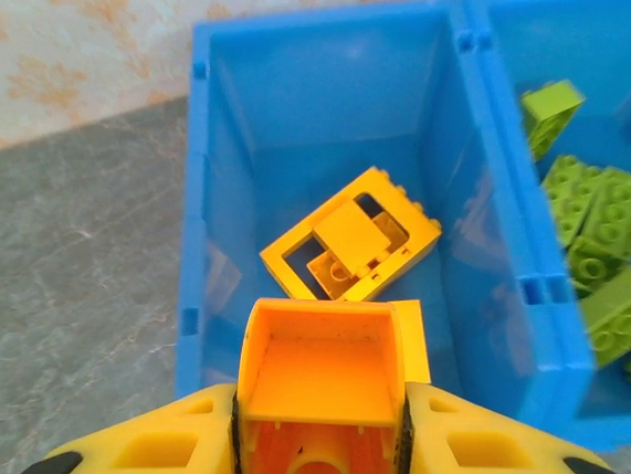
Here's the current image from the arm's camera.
**Question:** depth from camera for the orange lego at (319,385)
Give it in centimeters.
**Answer:** 8.9

**Question:** depth from camera for the point at (162,315)
Give it in centimeters.
**Answer:** 29.8

**Question:** depth from camera for the point at (540,328)
Give it in centimeters.
**Answer:** 17.0

**Question:** depth from camera for the point at (623,469)
Give it in centimeters.
**Answer:** 24.5

**Question:** depth from camera for the point at (388,148)
Give it in centimeters.
**Answer:** 33.2

**Question:** depth from camera for the point at (67,169)
Give it in centimeters.
**Answer:** 35.0

